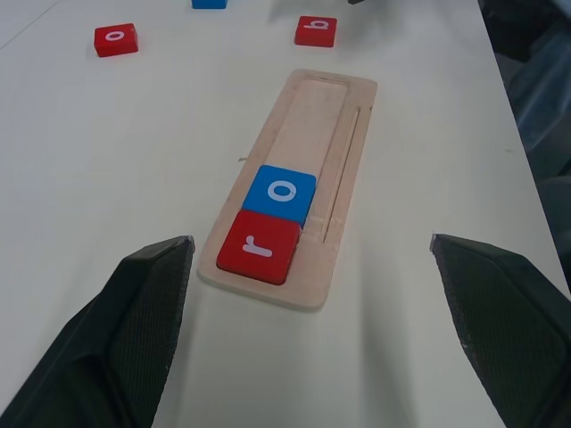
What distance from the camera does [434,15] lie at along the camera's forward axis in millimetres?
297

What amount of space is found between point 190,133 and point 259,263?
10.3cm

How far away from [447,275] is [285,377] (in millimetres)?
71

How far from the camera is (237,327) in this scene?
5.52 inches

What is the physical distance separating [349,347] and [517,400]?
0.239 ft

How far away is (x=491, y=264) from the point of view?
0.250ft

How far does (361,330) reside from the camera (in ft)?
0.460

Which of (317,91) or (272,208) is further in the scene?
(317,91)

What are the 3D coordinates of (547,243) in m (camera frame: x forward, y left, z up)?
(0.168, -0.125, -0.013)

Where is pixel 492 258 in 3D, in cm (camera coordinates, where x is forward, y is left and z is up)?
(7.7, -4.5, -0.9)

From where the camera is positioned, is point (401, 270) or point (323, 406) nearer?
point (323, 406)

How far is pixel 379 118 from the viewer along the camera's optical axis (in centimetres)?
21.6

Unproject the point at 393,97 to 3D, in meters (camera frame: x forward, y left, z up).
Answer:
(0.229, -0.070, 0.078)

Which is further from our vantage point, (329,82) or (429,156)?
(329,82)

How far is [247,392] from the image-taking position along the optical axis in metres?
0.126

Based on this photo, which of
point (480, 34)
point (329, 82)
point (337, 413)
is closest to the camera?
point (337, 413)

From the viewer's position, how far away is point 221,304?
14.6cm

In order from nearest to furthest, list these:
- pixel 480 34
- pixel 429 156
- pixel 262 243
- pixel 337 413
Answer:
pixel 337 413 → pixel 262 243 → pixel 429 156 → pixel 480 34

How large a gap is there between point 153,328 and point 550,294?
7.8cm

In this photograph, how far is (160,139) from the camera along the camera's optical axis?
0.665ft

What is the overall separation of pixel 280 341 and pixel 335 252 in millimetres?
44

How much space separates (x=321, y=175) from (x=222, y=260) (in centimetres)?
6.9

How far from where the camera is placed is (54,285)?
0.492ft
